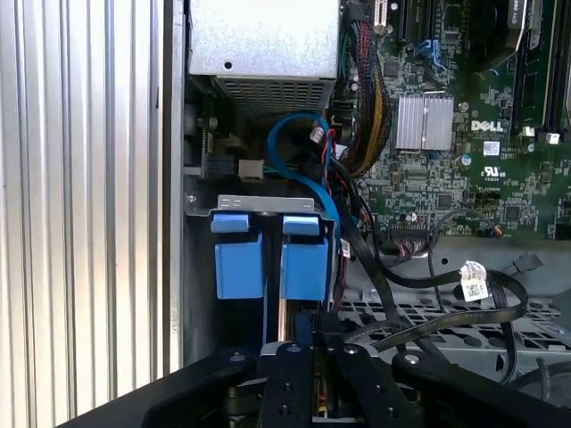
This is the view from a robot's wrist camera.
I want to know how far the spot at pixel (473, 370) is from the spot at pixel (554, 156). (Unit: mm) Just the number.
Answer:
190
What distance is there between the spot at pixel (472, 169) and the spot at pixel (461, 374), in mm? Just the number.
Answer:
237
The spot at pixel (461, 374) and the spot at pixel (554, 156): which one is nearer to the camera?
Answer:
spot at pixel (461, 374)
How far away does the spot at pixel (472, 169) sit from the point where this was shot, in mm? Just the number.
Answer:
290
